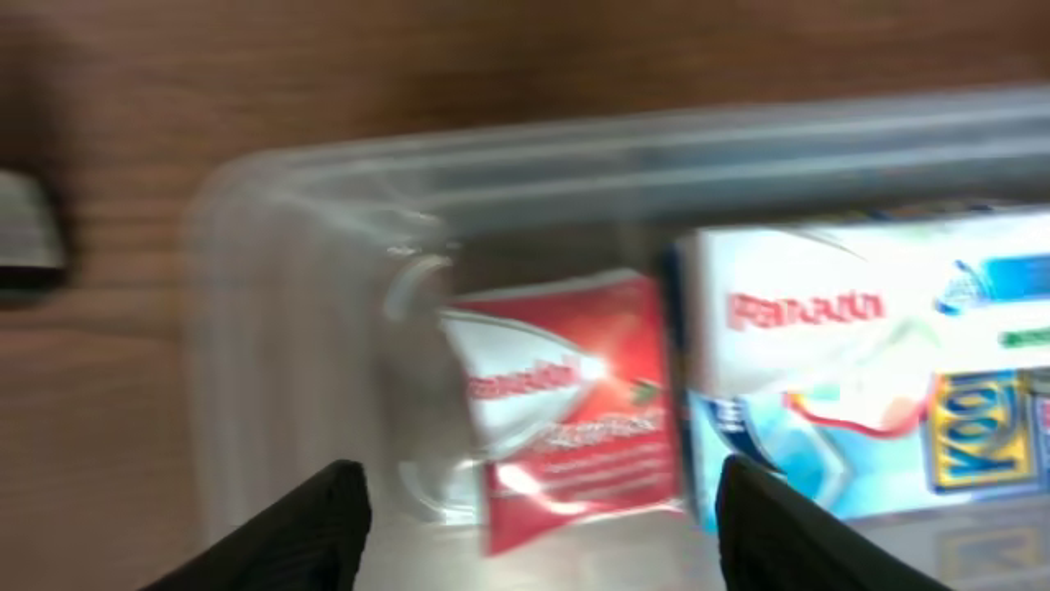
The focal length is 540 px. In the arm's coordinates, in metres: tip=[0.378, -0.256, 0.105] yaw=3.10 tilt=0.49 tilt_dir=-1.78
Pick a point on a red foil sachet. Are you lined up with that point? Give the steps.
Red foil sachet: at (565, 403)
Spot straight below the gripper: (506, 411)
Offset right in the picture ≈ 0.018 m
Offset up in the picture ≈ 0.003 m
Picture right, in the arm's axes = (cos(yaw), sin(yaw)) = (cos(3.10), sin(3.10)) = (-0.999, 0.042)
Picture up, in the arm's axes = (-sin(yaw), cos(yaw)) = (-0.042, -0.999)
Move = offset right × picture right + offset up × picture up = 0.018 × (-0.999, 0.042) + 0.003 × (-0.042, -0.999) = (-0.018, -0.002) m
New position = tip + move = (0.378, -0.256) + (-0.018, -0.002) = (0.360, -0.258) m
Distance to move = √((-0.018)² + (-0.002)²) = 0.018 m
Lined up (within 0.02 m)? 0.018 < 0.02, so yes
